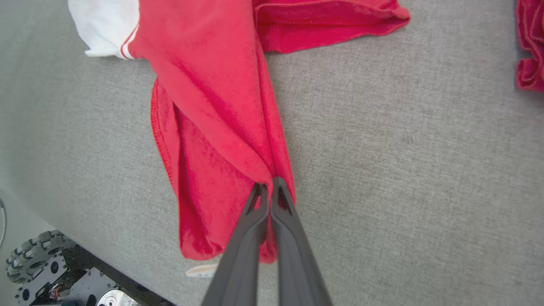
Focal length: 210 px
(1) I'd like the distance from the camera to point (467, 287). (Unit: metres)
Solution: 0.104 metres.
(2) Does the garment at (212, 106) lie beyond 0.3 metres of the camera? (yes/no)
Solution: No.
